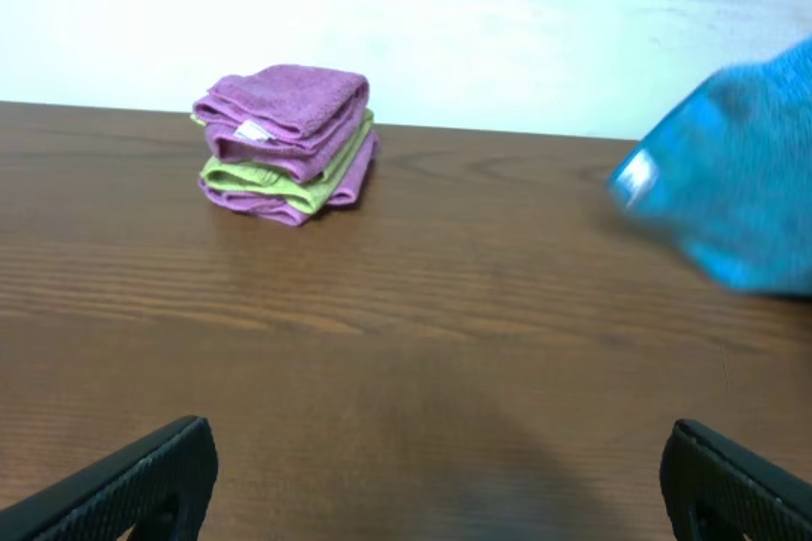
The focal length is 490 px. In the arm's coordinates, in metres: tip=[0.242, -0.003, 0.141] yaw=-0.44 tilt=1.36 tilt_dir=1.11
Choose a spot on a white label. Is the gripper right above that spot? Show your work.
White label: at (248, 132)
Spot straight below the gripper: below the image
Offset right in the image ≈ -0.132 m
Offset up in the image ≈ 0.289 m
Image right, in the arm's axes = (cos(yaw), sin(yaw)) = (cos(-0.44), sin(-0.44)) = (0.905, -0.426)
Image up, in the arm's axes = (-sin(yaw), cos(yaw)) = (0.426, 0.905)
Move = offset right × image right + offset up × image up = -0.132 × (0.905, -0.426) + 0.289 × (0.426, 0.905) = (0.004, 0.318) m
New position = tip + move = (0.242, -0.003) + (0.004, 0.318) = (0.246, 0.315) m
Distance to move = √(0.004² + 0.318²) = 0.318 m
Lined up (within 0.02 m)? 0.318 ≥ 0.02, so no
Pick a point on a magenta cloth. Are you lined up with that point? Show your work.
Magenta cloth: at (302, 99)
Spot straight below the gripper: below the image
Offset right in the image ≈ -0.105 m
Offset up in the image ≈ 0.346 m
Image right, in the arm's axes = (cos(yaw), sin(yaw)) = (cos(-0.44), sin(-0.44)) = (0.905, -0.426)
Image up, in the arm's axes = (-sin(yaw), cos(yaw)) = (0.426, 0.905)
Move = offset right × image right + offset up × image up = -0.105 × (0.905, -0.426) + 0.346 × (0.426, 0.905) = (0.052, 0.358) m
New position = tip + move = (0.242, -0.003) + (0.052, 0.358) = (0.294, 0.355) m
Distance to move = √(0.052² + 0.358²) = 0.362 m
Lined up (within 0.02 m)? 0.362 ≥ 0.02, so no
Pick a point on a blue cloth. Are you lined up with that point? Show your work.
Blue cloth: at (767, 173)
Spot straight below the gripper: below the image
Offset right in the image ≈ 0.220 m
Offset up in the image ≈ 0.233 m
Image right, in the arm's axes = (cos(yaw), sin(yaw)) = (cos(-0.44), sin(-0.44)) = (0.905, -0.426)
Image up, in the arm's axes = (-sin(yaw), cos(yaw)) = (0.426, 0.905)
Move = offset right × image right + offset up × image up = 0.220 × (0.905, -0.426) + 0.233 × (0.426, 0.905) = (0.298, 0.117) m
New position = tip + move = (0.242, -0.003) + (0.298, 0.117) = (0.540, 0.114) m
Distance to move = √(0.298² + 0.117²) = 0.320 m
Lined up (within 0.02 m)? 0.320 ≥ 0.02, so no
